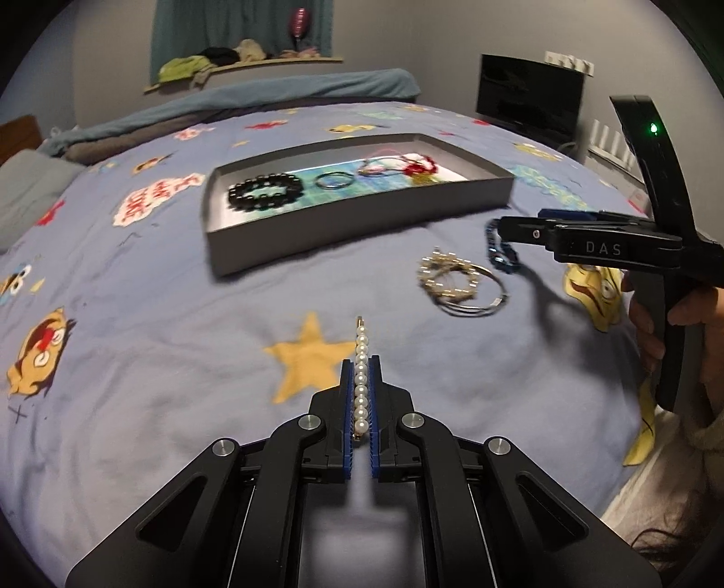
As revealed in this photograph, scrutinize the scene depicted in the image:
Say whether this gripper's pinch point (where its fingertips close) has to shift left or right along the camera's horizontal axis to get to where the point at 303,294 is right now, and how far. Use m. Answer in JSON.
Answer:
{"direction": "left", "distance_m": 0.035}

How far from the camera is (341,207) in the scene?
18.7 cm

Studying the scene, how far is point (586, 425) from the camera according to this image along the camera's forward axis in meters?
0.103

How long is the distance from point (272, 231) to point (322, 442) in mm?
145

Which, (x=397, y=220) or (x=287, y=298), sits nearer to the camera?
(x=287, y=298)

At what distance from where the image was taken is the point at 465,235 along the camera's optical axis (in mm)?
211

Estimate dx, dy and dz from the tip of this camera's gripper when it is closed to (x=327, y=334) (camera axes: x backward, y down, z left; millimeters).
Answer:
(-15, -16, 18)

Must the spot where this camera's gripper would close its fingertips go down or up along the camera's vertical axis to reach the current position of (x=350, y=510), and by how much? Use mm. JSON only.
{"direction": "down", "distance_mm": 51}

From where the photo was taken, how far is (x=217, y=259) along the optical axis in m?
0.172

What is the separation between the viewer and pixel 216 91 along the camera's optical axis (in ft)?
2.586

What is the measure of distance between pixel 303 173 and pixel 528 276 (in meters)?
0.282

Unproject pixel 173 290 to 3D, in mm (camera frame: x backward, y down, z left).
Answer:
(-172, -6, 140)

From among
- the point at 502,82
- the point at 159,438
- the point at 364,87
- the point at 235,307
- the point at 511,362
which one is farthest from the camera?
the point at 502,82

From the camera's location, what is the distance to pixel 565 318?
0.494 ft

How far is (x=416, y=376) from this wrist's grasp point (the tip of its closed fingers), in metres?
0.027

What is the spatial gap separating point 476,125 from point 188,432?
96.4cm

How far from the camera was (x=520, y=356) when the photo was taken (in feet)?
0.447

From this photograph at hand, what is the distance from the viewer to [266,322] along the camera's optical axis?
148 mm

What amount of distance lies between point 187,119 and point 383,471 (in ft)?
4.062

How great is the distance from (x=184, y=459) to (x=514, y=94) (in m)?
1.887

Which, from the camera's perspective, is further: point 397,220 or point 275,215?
point 397,220

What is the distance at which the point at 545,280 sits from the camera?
17.6 cm

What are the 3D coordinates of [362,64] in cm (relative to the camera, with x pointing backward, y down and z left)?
(-180.2, -204.9, -0.4)

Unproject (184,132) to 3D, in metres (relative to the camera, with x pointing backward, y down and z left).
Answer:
(-0.672, -0.559, 0.597)

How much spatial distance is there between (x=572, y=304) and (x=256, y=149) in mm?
531

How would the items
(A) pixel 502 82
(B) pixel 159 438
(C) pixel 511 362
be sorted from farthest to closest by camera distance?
1. (A) pixel 502 82
2. (C) pixel 511 362
3. (B) pixel 159 438
